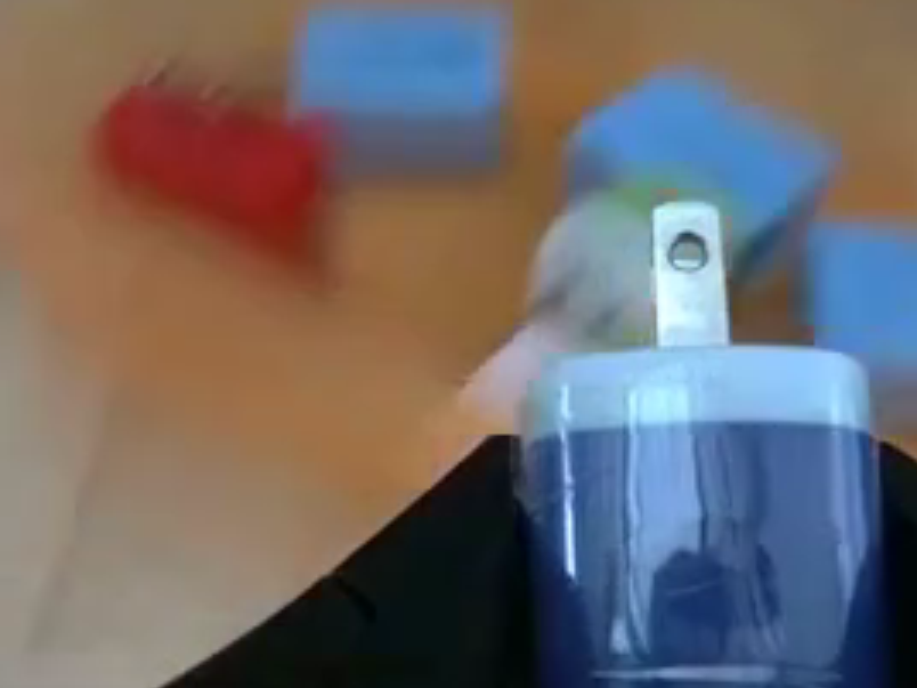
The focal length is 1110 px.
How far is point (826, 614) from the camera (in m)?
0.080
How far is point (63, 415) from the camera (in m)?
0.248
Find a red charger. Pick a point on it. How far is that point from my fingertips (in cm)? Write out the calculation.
Where the fingertips would meet: at (680, 489), depth ≈ 11.0 cm
Red charger: at (207, 148), depth ≈ 22.9 cm
Forward = object depth − fingertip depth = 22.9 − 11.0 = 11.9 cm
Right of the fingertips ≈ -8.7 cm
Down from the fingertips ≈ -4.9 cm
Straight-line distance = √(forward² + right² + down²) = √(11.9² + (-8.7)² + (-4.9)²) = 15.5 cm
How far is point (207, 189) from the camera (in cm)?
22.6
